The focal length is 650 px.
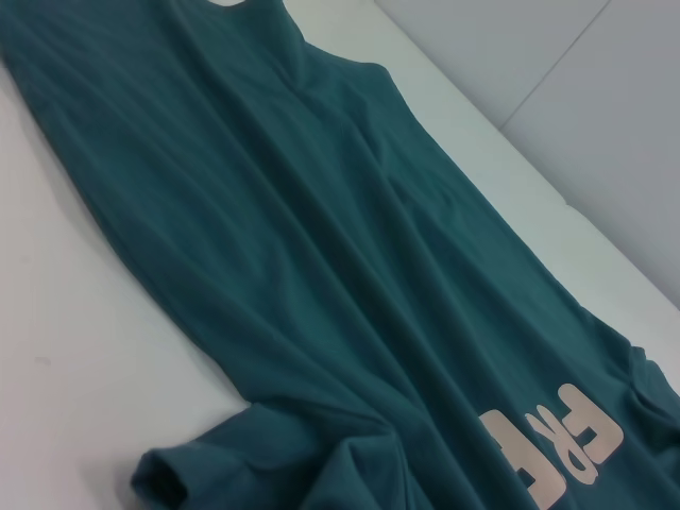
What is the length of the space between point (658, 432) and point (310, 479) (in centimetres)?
31.3

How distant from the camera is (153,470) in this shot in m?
0.205

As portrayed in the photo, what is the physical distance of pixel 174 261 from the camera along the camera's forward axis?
10.97 inches

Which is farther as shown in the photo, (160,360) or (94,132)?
(94,132)

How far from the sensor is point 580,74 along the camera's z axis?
96.8cm

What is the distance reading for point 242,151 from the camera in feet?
1.337

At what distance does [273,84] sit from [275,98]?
0.084 feet

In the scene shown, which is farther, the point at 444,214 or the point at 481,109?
the point at 481,109

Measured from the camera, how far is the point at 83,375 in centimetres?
22.1

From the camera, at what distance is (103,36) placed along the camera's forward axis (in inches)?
16.24

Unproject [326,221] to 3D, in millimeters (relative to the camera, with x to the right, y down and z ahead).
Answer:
(-4, -23, 389)

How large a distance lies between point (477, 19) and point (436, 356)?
0.882 meters

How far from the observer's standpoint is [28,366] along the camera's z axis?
0.211 metres

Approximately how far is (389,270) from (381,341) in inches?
3.25

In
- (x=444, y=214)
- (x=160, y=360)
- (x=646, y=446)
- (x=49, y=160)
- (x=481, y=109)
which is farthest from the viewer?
(x=481, y=109)

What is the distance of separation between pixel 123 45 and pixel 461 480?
1.098ft

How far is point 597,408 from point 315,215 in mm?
231

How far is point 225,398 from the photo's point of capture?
0.829 feet

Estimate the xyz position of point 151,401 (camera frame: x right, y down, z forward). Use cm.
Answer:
(-6.4, 5.0, 23.1)

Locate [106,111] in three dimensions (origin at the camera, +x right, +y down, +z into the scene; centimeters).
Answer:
(-11.9, -7.9, 34.4)

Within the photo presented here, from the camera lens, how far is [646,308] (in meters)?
0.741

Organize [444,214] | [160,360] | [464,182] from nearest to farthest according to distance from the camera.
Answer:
[160,360], [444,214], [464,182]

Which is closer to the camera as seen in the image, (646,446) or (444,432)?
(444,432)
